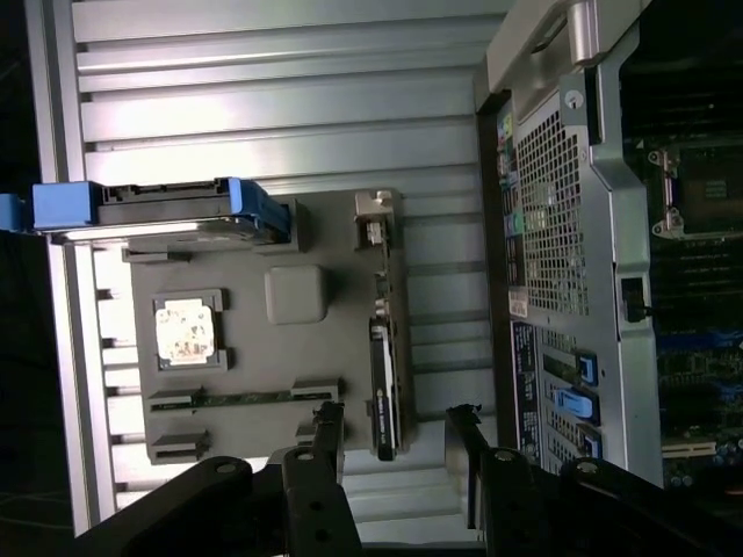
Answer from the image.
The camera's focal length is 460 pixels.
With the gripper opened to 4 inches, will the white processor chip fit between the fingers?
yep
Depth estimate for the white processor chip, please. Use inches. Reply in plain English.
Around 13.6 inches.
